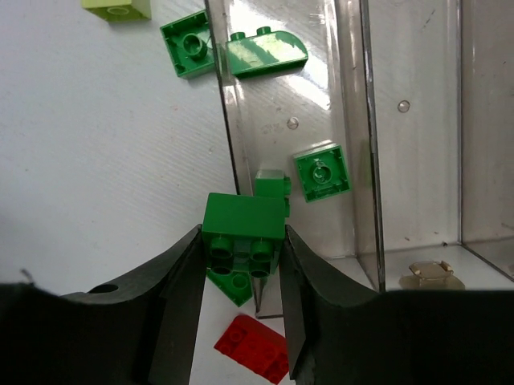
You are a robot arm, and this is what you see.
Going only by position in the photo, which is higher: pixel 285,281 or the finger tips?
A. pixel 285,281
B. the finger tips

B. the finger tips

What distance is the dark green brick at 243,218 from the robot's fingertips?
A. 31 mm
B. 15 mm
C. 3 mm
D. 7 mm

A. 31 mm

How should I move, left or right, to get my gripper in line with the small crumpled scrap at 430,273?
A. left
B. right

B. right

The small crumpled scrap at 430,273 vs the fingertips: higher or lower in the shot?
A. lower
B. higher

A. lower

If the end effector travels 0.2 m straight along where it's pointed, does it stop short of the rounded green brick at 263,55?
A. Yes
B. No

B. No

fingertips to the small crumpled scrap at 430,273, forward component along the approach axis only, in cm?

1.3 cm

